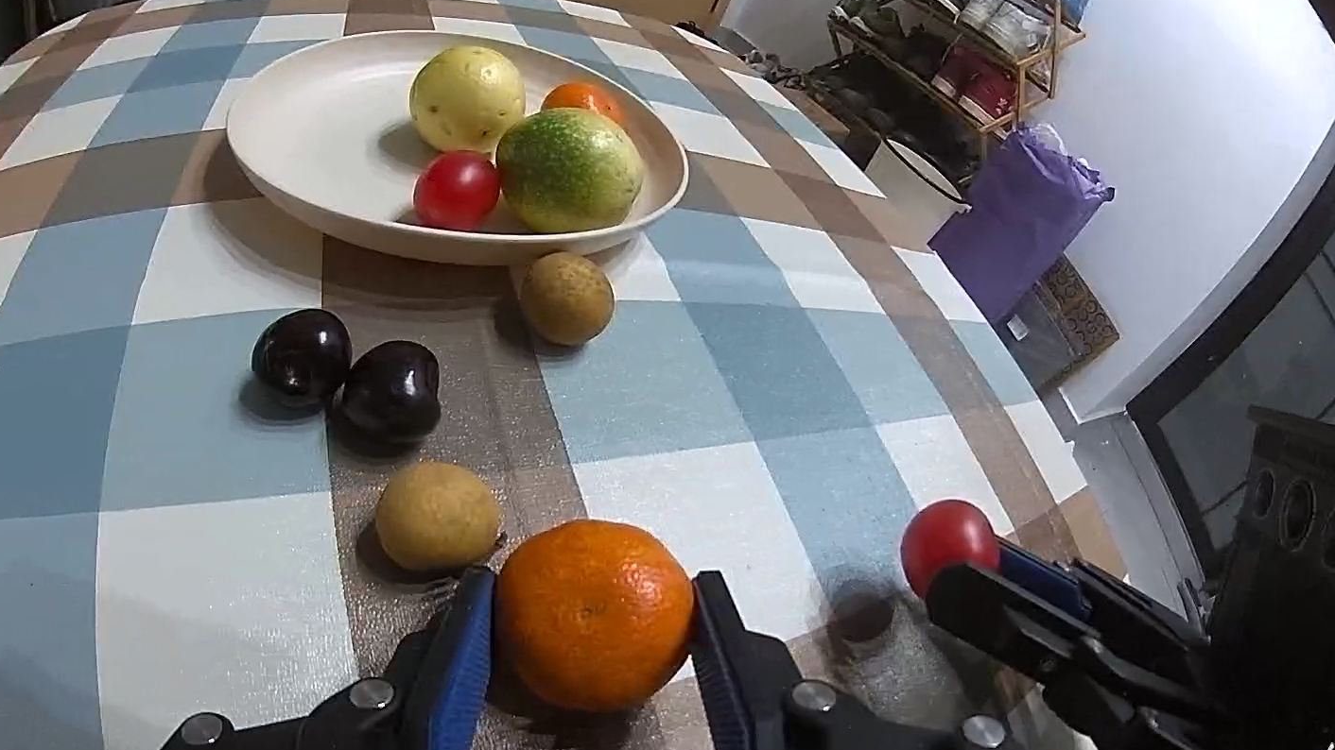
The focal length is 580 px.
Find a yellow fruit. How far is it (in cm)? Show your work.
Location: (438, 513)
Edges: (375, 517), (499, 517)
Size in the image = 499 - 375 = 124 px
Actual size ≈ 2.7 cm
Distance = focal length · actual size / size in the image = 580 · 2.7 / 124 = 12.6 cm
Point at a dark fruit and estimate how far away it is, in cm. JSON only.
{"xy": [302, 355], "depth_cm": 12.9}
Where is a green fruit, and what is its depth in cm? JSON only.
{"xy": [569, 168], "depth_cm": 17.7}
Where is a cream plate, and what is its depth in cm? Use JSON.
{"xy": [322, 134], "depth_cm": 20.8}
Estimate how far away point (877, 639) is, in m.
0.16
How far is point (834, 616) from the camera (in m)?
0.16
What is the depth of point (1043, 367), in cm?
111.6
